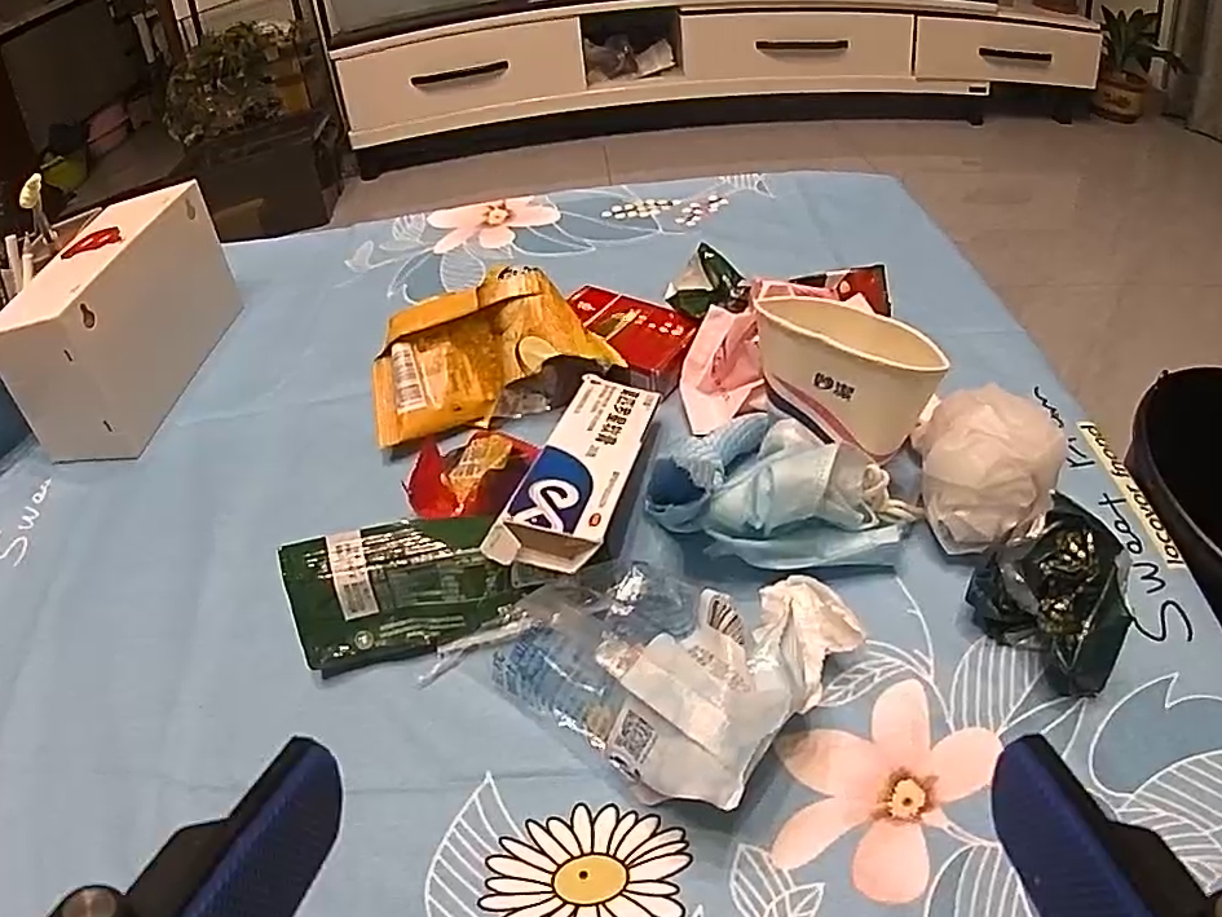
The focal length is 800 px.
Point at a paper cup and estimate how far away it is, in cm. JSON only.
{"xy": [843, 380], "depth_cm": 33.0}
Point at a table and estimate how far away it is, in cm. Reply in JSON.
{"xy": [88, 724], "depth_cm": 30.7}
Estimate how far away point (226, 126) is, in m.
1.66
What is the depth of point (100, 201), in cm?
216.9
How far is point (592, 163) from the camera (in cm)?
172.7
